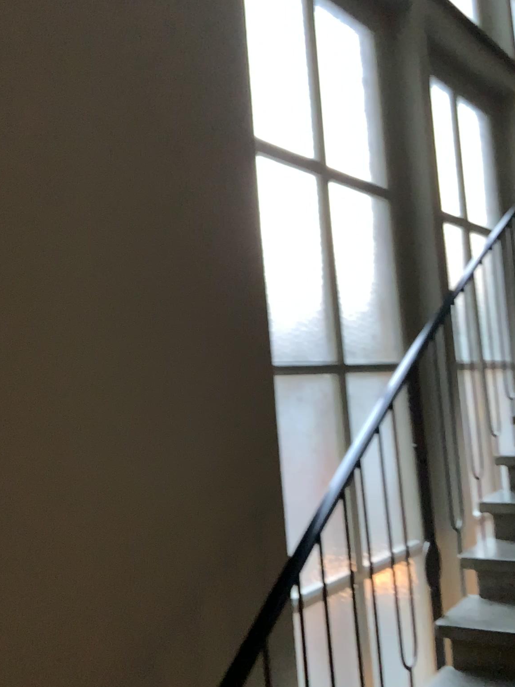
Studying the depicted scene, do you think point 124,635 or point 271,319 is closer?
point 124,635

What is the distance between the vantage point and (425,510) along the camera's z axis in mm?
3504

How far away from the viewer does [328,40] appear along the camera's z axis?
11.2ft

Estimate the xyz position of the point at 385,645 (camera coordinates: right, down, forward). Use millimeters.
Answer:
(563, 1326, 3194)

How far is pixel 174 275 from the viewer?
6.58 feet

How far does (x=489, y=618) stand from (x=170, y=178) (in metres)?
1.83

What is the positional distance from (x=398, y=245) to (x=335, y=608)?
6.09 ft

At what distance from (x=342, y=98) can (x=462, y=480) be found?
1.94m

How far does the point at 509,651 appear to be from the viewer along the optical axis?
237 centimetres

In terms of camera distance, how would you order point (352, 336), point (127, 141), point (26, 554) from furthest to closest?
1. point (352, 336)
2. point (127, 141)
3. point (26, 554)

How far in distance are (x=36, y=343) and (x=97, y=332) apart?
180mm

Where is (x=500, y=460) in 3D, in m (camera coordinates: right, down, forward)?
(1.12, 0.54, 3.36)

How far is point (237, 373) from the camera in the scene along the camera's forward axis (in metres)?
2.20

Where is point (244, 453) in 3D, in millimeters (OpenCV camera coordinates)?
(-39, 333, 2179)

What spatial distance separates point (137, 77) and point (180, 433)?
38.5 inches

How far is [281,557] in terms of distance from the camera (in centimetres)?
225

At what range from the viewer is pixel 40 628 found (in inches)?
60.5

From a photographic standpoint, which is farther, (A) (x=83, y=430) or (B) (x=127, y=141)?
(B) (x=127, y=141)

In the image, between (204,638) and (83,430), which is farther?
(204,638)

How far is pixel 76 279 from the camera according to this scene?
5.64ft

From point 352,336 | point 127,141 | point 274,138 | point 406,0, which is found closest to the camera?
point 127,141

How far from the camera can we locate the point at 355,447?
2245 millimetres

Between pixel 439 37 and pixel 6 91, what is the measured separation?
3292mm
